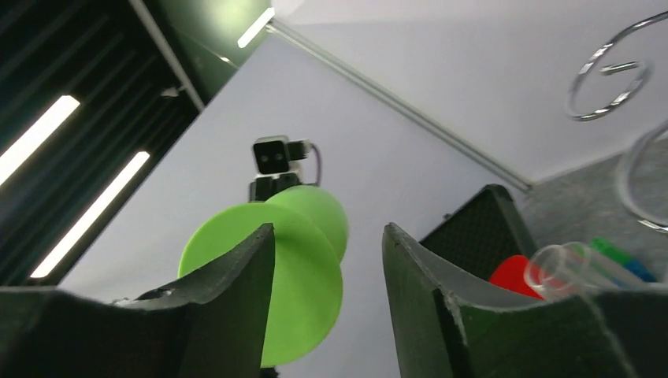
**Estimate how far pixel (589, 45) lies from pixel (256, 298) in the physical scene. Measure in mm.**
721 millimeters

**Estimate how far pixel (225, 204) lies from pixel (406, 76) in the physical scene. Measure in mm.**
615 millimeters

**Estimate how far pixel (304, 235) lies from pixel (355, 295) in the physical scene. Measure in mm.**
816 millimeters

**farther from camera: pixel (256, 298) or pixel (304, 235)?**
pixel (304, 235)

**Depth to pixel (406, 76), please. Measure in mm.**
938 millimeters

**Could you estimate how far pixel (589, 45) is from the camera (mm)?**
581 millimeters

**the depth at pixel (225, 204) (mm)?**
951 millimeters

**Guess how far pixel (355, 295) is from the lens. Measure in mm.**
925 millimeters

